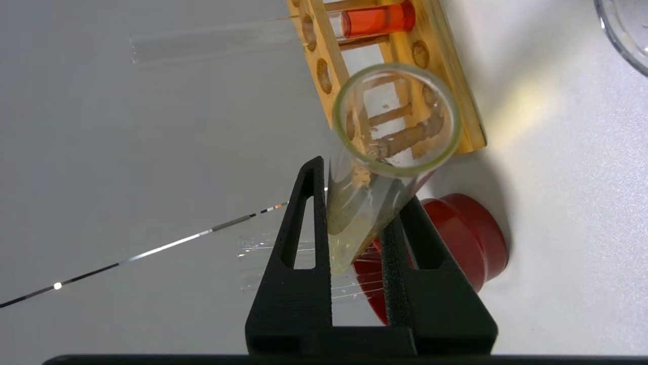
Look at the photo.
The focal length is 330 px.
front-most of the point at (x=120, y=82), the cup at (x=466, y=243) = cup at (x=466, y=243)
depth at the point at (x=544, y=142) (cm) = 18
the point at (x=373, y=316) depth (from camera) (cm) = 42
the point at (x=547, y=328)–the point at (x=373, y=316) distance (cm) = 23
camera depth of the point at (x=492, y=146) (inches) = 8
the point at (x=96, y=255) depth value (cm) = 35
